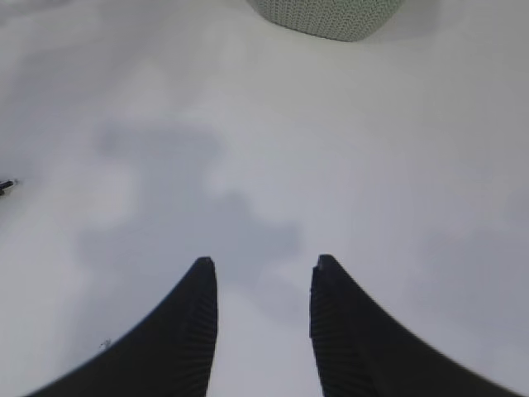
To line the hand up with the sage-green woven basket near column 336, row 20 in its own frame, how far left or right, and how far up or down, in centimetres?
Move the gripper 7 centimetres to the right and 6 centimetres up.
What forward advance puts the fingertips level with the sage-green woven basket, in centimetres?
Close to 28 centimetres.
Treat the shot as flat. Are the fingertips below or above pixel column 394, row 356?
The fingertips appear above pixel column 394, row 356 in the shot.
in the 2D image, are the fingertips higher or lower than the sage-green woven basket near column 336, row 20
In the 2D image, the fingertips appear lower than the sage-green woven basket near column 336, row 20.
